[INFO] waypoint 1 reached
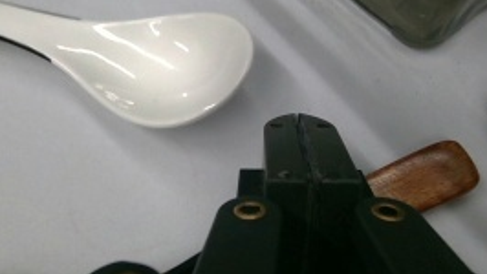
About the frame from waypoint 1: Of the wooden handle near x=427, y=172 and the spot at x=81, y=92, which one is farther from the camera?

The spot at x=81, y=92.

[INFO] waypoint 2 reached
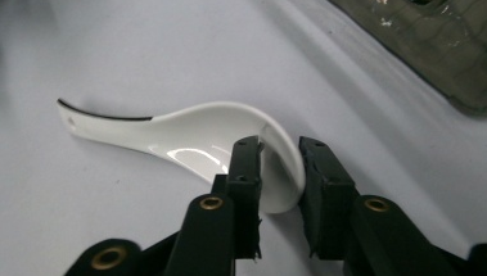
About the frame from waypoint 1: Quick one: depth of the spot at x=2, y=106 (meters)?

Around 0.137 m.

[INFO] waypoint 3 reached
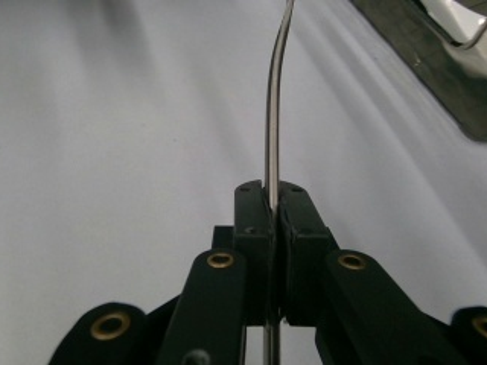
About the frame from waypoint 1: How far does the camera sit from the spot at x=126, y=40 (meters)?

Around 0.128 m.

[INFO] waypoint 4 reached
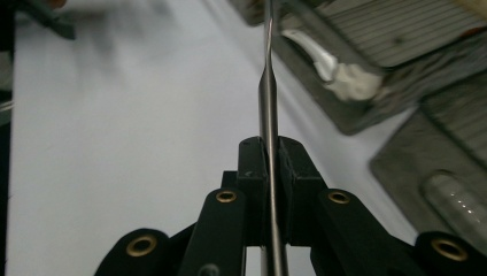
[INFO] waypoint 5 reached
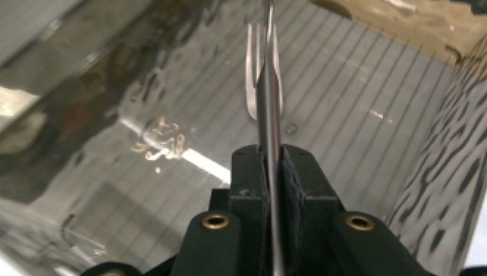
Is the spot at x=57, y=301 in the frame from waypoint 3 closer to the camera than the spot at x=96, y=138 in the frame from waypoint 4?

Yes.

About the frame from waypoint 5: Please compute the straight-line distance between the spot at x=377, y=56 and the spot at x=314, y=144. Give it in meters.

Around 0.089 m.

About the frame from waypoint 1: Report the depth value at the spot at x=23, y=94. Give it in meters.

Around 0.139 m.

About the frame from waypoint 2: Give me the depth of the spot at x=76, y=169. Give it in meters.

Around 0.144 m.

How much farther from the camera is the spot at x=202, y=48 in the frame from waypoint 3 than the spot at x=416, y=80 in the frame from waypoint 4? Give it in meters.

0.034 m.

